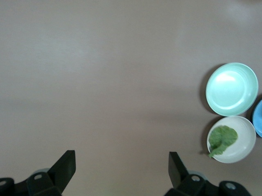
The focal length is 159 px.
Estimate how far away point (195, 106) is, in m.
0.610
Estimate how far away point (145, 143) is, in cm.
62.5
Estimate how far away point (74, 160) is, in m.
0.148
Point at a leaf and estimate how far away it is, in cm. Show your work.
Location: (222, 138)
Edge pixels: (210, 148), (231, 128)
Size in the image = sqrt((231 - 210)^2 + (148 - 128)^2) = 29 px
Physical size ≈ 11.4 cm
Distance = focal length * physical size / size in the image = 159 * 11.4 / 29 = 62.5 cm
